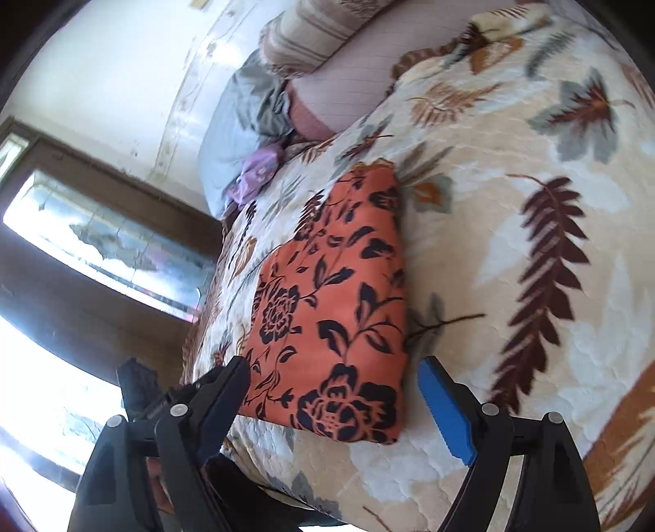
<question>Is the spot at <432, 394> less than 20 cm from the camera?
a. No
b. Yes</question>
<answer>b.</answer>
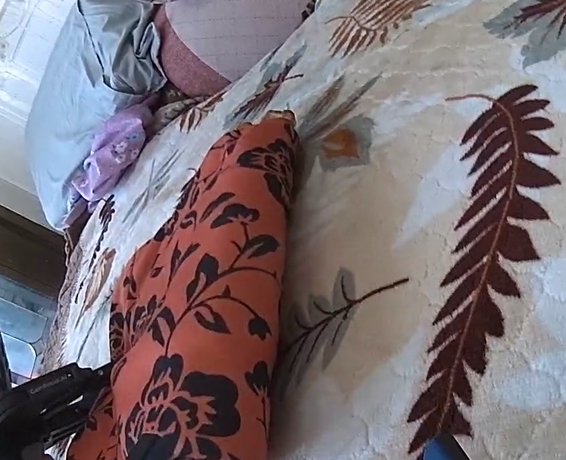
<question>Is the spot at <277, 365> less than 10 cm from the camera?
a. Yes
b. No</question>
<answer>b.</answer>
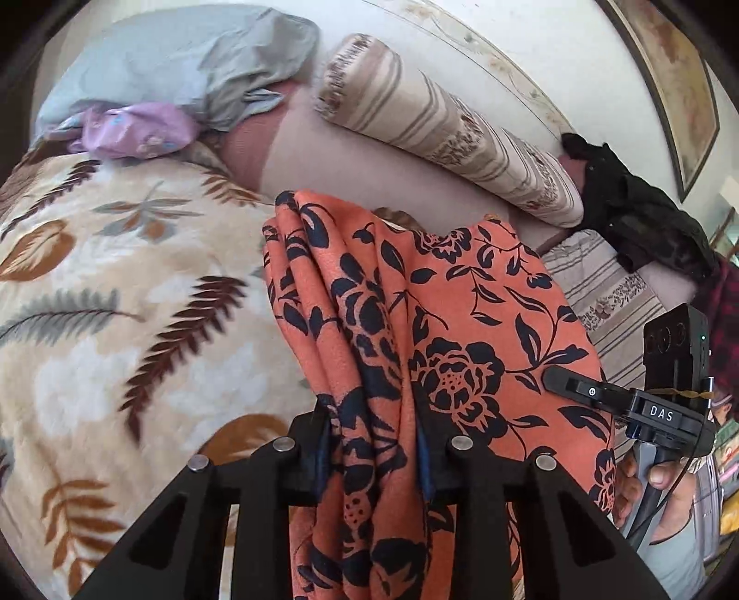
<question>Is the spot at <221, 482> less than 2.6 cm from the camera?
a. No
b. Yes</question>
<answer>a.</answer>
